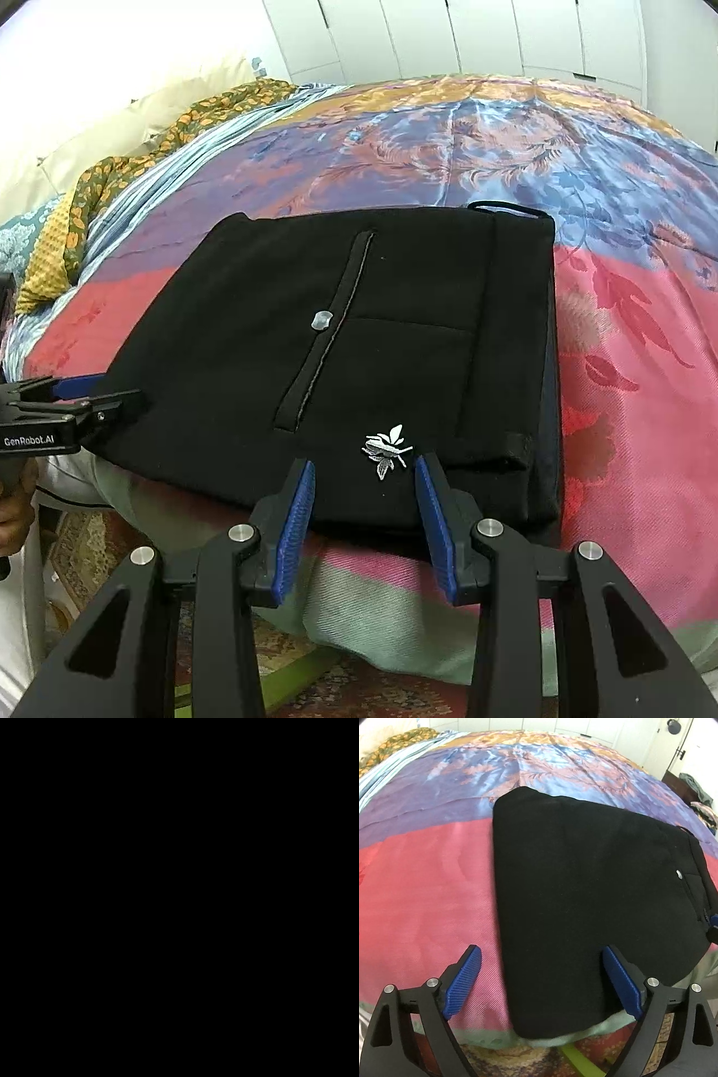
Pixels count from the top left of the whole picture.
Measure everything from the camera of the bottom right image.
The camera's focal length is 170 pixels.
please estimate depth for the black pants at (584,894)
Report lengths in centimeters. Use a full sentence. The estimated depth of the black pants at (584,894) from the camera is 13 cm.
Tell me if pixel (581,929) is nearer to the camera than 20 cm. yes
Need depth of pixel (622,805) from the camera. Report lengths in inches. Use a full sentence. Pixel (622,805) is at a depth of 12 in.
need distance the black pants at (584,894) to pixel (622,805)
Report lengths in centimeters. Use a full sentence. The vector from the black pants at (584,894) to pixel (622,805) has a length of 30 cm.
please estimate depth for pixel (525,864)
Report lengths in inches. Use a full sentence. In camera coordinates, pixel (525,864) has a depth of 5 in.
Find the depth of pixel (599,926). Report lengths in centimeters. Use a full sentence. The distance between the lens and pixel (599,926) is 12 cm.
